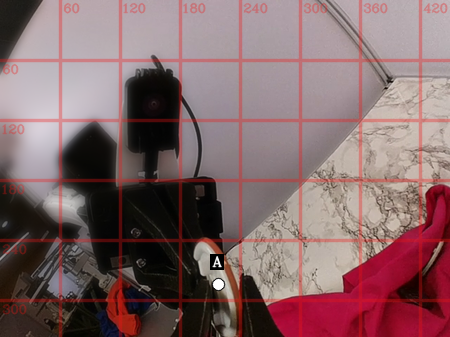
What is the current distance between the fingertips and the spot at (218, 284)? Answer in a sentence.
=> The straight-line distance between the gripper tips and the spot at (218, 284) is 0.6 inches.
